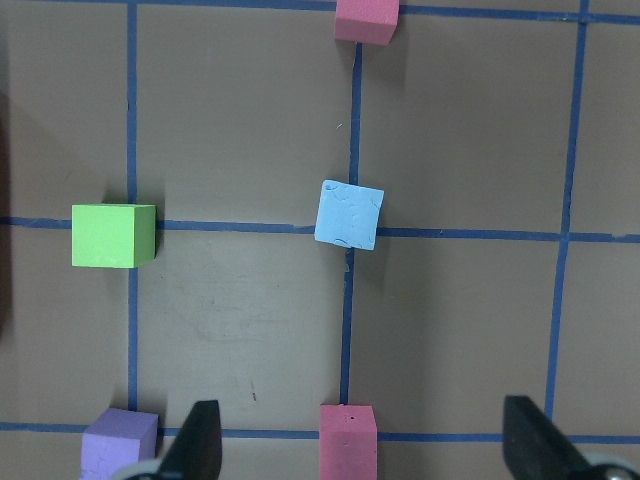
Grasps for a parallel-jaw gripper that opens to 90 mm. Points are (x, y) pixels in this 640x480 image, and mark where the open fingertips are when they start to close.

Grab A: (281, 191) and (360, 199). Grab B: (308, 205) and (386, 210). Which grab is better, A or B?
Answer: B

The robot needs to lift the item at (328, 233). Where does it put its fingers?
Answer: [[308, 207], [383, 220]]

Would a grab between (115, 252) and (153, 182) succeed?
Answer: No

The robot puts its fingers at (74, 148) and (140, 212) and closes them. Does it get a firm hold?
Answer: No

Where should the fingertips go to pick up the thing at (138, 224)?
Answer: [[93, 195], [142, 271]]

